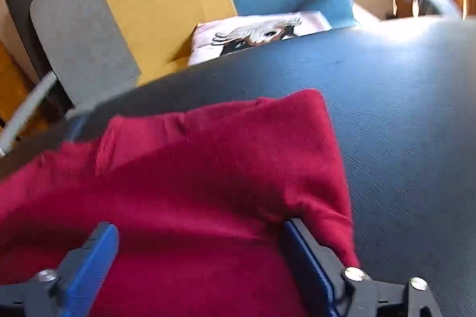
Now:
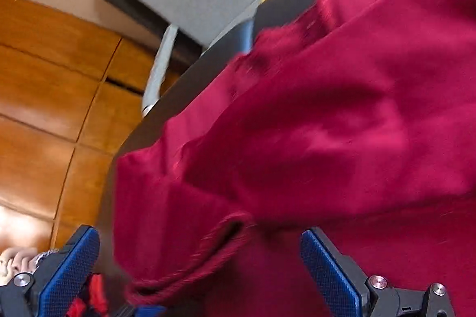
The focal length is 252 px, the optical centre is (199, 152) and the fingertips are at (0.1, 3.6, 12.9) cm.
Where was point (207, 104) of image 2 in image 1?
[11, 190]
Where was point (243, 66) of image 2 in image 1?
[44, 167]
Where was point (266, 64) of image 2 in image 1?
[54, 176]
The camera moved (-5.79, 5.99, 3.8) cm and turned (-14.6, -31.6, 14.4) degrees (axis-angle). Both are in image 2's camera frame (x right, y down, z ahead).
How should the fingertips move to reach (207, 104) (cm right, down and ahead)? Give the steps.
Match in image 1: (11, 190)
Lens distortion: too large to triangulate
Estimated depth ≈ 28.3 cm
Right of the camera = (x − centre x) × depth / focal length = (207 − 199) × 28.3 / 252 = 0.9 cm
Down from the camera = (y − centre y) × depth / focal length = (104 − 152) × 28.3 / 252 = -5.4 cm
Offset = (right, down, depth) − fingertips = (0.9, -5.4, 28.3) − (0.1, 3.6, 12.9) = (0.8, -9.0, 15.4) cm
Between the fingers? no
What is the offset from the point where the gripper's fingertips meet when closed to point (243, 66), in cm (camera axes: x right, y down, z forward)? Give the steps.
Match in image 1: (44, 167)
Lens distortion: too large to triangulate
Estimated depth ≈ 24.4 cm
Right of the camera ≈ 4.5 cm
Down from the camera ≈ -8.7 cm
Offset = (right, down, depth) − fingertips = (4.5, -8.7, 24.4) − (0.1, 3.6, 12.9) = (4.4, -12.3, 11.5) cm
Between the fingers? no
